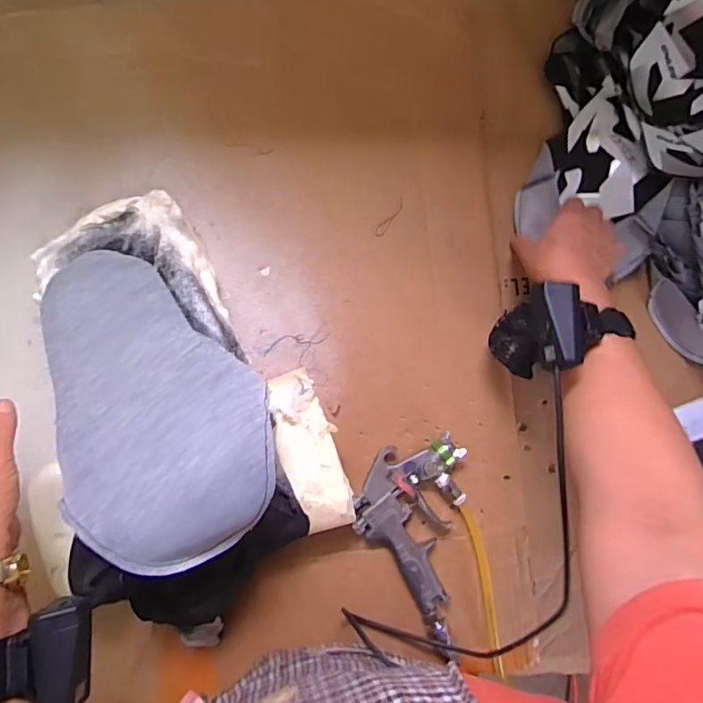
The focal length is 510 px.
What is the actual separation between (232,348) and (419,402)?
215 mm

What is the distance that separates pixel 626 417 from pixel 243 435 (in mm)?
287

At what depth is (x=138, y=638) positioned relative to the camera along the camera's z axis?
21.10 inches

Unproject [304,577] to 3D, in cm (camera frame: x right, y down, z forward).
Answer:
(-5.0, 24.2, 54.8)

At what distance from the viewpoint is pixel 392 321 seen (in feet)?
1.818

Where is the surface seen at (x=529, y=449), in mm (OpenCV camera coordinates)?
(199, 110, 572)

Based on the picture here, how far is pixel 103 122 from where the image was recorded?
1.817ft

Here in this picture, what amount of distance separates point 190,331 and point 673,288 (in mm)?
501

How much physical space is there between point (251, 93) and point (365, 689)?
0.568 metres

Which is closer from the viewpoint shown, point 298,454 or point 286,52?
point 298,454

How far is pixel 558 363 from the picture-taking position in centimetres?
40.0

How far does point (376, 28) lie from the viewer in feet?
1.848

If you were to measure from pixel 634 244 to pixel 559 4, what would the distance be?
0.949 ft

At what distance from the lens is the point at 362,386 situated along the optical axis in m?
0.555

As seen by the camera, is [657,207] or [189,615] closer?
[189,615]

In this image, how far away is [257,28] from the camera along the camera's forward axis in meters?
0.576

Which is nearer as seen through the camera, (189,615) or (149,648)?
(189,615)

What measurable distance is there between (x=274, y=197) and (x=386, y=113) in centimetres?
15.5

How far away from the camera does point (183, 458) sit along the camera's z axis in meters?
0.392

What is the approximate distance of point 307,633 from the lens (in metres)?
0.542

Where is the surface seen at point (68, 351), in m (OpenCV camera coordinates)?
(-0.244, 0.000, 0.440)
